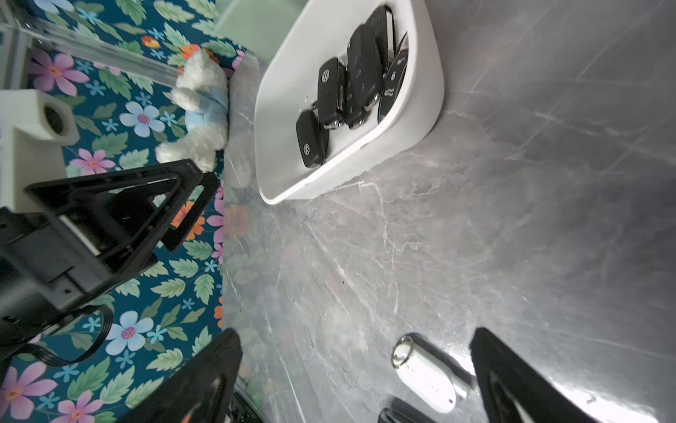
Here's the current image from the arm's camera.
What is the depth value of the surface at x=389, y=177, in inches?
9 inches
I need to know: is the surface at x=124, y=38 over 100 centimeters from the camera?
No
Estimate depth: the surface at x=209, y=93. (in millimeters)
605 millimeters
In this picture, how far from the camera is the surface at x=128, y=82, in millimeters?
637 millimeters
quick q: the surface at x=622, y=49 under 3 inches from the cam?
No
